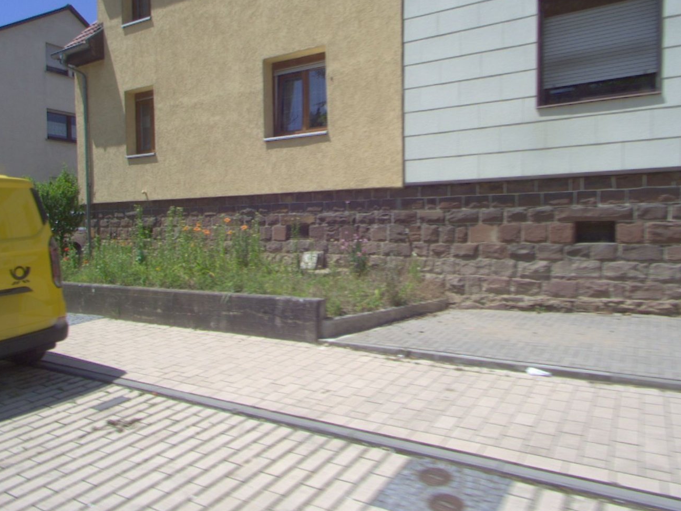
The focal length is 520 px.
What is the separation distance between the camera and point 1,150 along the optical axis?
2021cm

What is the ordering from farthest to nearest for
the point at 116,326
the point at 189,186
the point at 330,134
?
the point at 189,186 → the point at 330,134 → the point at 116,326

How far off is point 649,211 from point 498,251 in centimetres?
191

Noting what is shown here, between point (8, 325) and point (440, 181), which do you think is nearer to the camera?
point (8, 325)

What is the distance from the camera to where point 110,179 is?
11946 millimetres

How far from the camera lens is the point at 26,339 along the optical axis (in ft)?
15.3

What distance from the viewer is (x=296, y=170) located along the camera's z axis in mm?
9253

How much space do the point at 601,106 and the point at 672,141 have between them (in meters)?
0.92

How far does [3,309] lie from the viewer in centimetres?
446

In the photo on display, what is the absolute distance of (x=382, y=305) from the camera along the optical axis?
687 cm

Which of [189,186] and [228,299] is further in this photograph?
[189,186]

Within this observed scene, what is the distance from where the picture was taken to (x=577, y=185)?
23.1ft

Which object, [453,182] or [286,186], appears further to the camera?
[286,186]

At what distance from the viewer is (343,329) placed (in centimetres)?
625

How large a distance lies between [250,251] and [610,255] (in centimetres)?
525

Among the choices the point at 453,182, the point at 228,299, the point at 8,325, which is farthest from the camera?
the point at 453,182

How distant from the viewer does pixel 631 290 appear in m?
6.82

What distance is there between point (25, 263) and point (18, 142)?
64.7ft

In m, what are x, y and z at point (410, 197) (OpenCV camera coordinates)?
(1.10, -0.89, 8.25)

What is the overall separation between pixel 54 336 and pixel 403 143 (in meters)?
5.55

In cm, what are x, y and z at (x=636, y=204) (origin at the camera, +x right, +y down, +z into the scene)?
(376, -63, 674)

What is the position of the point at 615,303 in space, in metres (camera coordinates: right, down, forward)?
(3.56, 0.60, 6.88)

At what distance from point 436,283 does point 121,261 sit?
503cm
